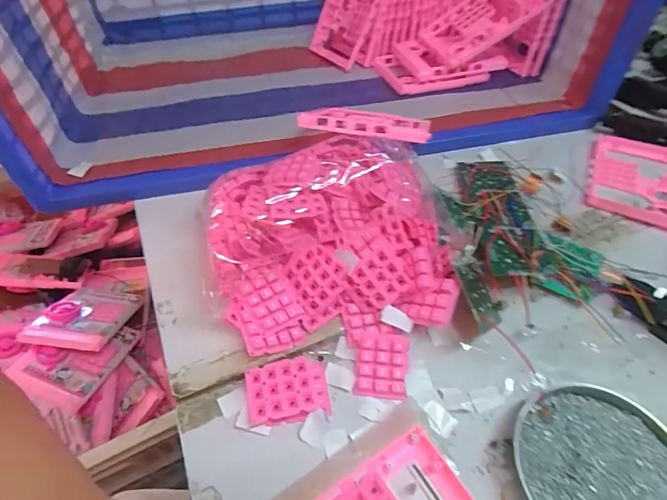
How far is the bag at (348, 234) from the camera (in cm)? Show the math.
Endpoints: (208, 259), (435, 222)
Physical size ≈ 24.8 cm
Size in the image = √((435 - 208)² + (259 - 222)²) = 230 px
Focal length ≈ 400 px
Depth = focal length × physical size / size in the image = 400 × 24.8 / 230 = 43.1 cm
